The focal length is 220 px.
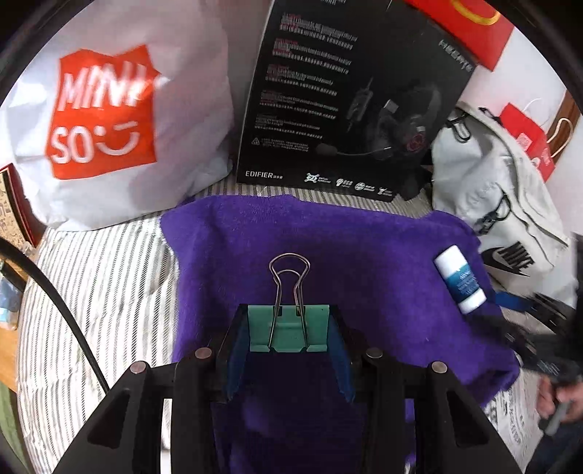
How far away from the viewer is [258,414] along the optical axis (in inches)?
4.44

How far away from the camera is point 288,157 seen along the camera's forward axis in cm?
20.8

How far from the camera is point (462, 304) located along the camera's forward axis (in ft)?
0.62

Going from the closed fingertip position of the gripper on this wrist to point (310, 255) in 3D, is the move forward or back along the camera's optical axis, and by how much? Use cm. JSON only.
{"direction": "forward", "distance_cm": 5.5}

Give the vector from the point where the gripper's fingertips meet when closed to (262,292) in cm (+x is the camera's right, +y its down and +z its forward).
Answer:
(-1.8, -0.7, 3.0)

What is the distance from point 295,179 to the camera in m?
0.23

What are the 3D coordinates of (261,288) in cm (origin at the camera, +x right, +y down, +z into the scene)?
(-1.9, 2.5, 16.2)

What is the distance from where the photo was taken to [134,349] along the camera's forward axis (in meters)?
0.12

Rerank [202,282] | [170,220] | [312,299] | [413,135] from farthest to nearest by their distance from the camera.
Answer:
[413,135]
[312,299]
[170,220]
[202,282]

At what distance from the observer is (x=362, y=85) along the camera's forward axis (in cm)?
14.5

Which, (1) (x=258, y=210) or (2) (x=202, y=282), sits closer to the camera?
(2) (x=202, y=282)

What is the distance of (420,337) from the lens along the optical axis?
16.9 centimetres

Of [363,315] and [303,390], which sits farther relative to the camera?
[363,315]

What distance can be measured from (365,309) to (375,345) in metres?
0.03

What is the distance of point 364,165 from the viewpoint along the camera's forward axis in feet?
0.73

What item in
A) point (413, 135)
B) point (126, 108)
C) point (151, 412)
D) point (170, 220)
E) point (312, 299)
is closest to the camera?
point (151, 412)

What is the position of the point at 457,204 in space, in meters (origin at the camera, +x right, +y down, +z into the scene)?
(0.233, -0.068, 0.237)

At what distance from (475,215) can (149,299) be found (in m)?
0.37

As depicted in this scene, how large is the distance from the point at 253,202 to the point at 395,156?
0.17 m

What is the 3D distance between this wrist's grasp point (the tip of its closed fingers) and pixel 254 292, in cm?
3.7

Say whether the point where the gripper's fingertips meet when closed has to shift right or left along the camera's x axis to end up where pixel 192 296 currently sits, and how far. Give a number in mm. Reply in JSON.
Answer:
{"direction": "left", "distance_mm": 54}

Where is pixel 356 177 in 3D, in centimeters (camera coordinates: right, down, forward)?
(7.9, -8.7, 23.8)

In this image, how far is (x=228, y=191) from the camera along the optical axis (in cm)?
21.5

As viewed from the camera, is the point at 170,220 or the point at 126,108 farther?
the point at 170,220

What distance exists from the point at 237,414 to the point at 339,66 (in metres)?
0.26

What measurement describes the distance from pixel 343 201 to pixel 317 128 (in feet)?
0.32

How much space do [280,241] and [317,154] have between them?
101mm
